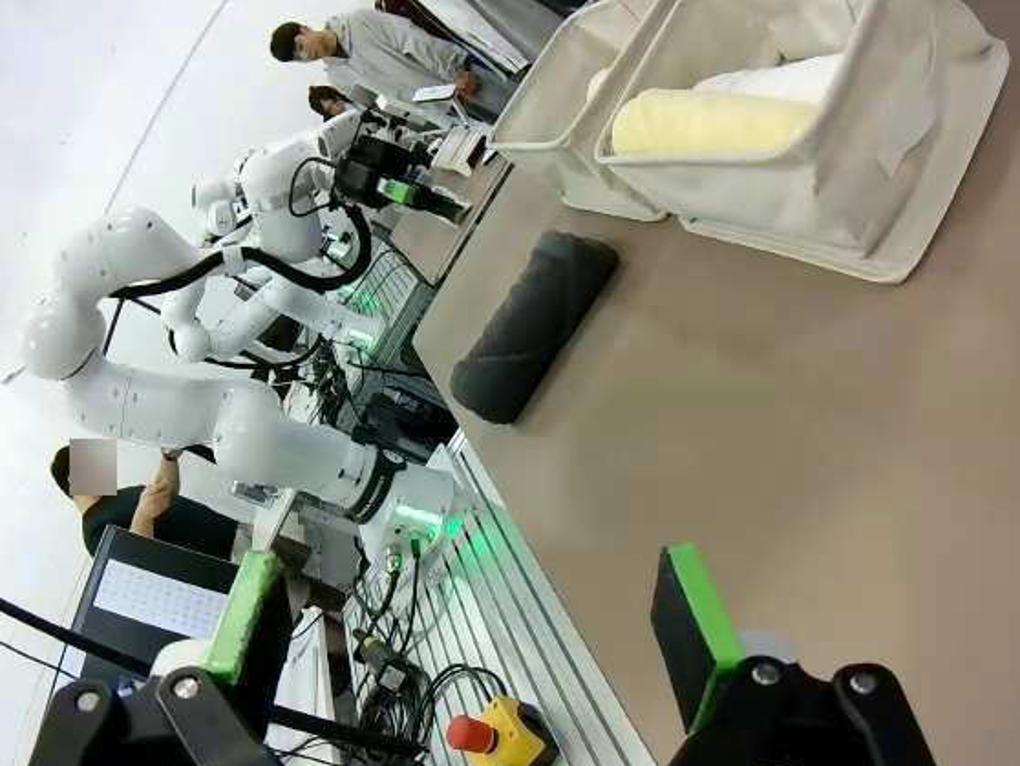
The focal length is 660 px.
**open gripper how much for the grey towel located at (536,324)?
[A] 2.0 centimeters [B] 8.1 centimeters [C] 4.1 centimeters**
[B] 8.1 centimeters

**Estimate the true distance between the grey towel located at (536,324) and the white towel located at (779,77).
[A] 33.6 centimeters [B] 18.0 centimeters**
[A] 33.6 centimeters

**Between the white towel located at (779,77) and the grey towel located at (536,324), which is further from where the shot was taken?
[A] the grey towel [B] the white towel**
[A] the grey towel

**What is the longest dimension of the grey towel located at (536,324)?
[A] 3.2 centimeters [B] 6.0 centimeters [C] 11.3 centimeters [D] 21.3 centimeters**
[D] 21.3 centimeters

